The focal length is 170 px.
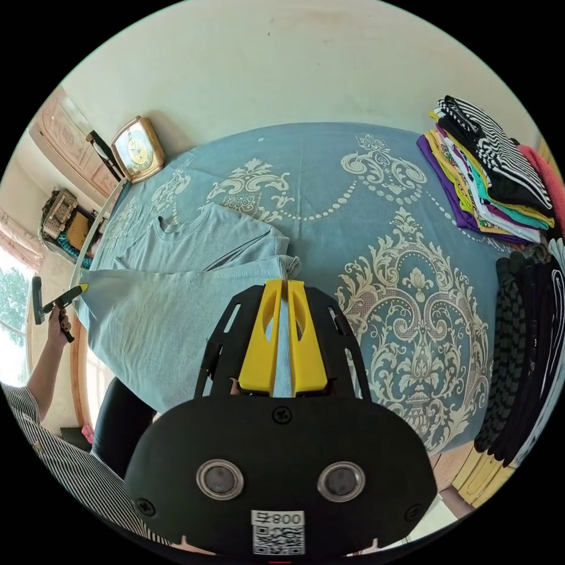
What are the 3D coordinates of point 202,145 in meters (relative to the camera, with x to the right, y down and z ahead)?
(-0.412, -0.714, 0.645)

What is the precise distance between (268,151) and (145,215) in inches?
22.78

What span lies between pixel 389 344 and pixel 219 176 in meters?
0.658

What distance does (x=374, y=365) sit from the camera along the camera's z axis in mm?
225

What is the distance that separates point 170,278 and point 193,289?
0.097m

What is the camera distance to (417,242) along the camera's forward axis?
0.891 ft

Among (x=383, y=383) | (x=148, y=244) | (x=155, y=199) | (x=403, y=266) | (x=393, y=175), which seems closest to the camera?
(x=383, y=383)

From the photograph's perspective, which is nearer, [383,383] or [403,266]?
[383,383]

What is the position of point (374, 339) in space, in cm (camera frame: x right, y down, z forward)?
(15.0, 9.2, 24.1)

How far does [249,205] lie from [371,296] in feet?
1.165

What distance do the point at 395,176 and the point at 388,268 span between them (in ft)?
0.954

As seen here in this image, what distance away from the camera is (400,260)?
0.894 ft

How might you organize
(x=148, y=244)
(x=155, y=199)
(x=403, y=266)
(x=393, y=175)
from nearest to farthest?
(x=403, y=266), (x=393, y=175), (x=148, y=244), (x=155, y=199)

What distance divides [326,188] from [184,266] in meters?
0.403

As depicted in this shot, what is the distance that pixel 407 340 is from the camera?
22.7cm

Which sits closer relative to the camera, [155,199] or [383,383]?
[383,383]

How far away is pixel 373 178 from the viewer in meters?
0.352

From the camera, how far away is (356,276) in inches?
11.18

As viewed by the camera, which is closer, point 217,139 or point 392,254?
point 392,254

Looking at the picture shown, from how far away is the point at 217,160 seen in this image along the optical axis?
53.7 centimetres

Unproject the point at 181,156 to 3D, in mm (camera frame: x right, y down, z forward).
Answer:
(-546, -691, 666)

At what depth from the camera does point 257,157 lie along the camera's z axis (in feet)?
1.559

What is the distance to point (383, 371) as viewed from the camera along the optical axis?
21.7cm
